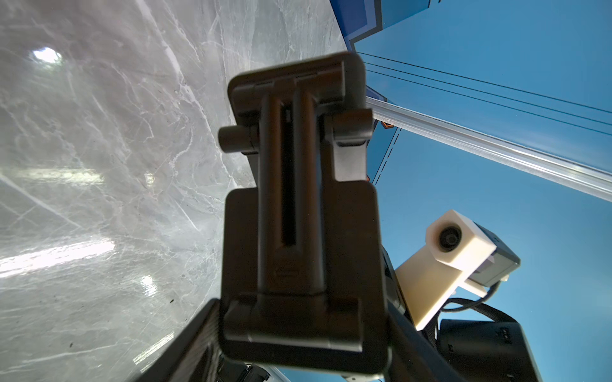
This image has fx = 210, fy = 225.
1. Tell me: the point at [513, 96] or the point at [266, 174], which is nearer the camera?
Pretty sure it's the point at [266, 174].
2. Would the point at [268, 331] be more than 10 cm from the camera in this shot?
no
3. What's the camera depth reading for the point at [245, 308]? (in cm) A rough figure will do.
Maybe 8 cm.
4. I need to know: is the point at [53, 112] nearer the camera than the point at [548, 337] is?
yes
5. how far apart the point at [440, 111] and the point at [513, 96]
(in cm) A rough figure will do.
Roughly 19 cm in a straight line.
